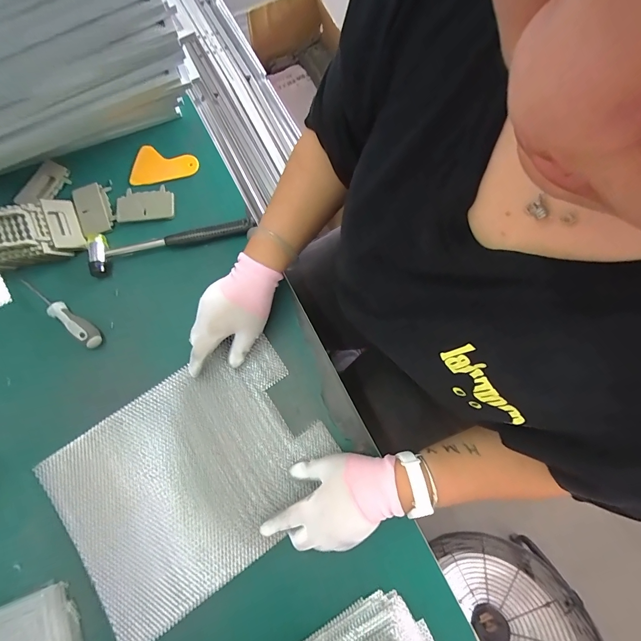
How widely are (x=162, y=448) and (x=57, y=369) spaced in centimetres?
18.9

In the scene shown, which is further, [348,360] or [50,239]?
[348,360]

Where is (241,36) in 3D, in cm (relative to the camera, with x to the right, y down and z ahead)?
(-19.5, -70.1, 83.5)

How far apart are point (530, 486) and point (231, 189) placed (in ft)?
2.476

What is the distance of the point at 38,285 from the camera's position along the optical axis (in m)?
0.490

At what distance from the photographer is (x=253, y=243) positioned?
16.53 inches

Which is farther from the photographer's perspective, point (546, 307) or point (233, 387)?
point (233, 387)

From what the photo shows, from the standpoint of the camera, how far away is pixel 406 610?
377 millimetres

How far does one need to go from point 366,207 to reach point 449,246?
0.295 ft

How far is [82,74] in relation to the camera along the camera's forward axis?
0.426 metres

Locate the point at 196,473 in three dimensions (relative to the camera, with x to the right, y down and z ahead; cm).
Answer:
(-16.0, 19.8, 43.6)

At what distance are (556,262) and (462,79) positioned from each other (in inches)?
4.98

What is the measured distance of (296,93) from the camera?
107.3cm

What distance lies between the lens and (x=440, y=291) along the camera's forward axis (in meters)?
0.270

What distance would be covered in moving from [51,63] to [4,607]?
0.632 meters

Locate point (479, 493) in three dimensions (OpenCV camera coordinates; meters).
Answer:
(0.173, 0.189, 0.369)

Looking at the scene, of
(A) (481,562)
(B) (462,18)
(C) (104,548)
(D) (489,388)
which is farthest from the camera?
(A) (481,562)

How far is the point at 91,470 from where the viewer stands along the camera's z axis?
433 mm

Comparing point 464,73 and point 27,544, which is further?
point 27,544

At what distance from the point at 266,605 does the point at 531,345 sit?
508 millimetres

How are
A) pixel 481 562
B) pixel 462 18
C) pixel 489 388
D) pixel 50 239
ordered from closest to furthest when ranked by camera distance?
pixel 462 18 → pixel 489 388 → pixel 50 239 → pixel 481 562

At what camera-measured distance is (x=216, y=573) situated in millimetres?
398

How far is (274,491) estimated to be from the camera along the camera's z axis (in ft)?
1.400
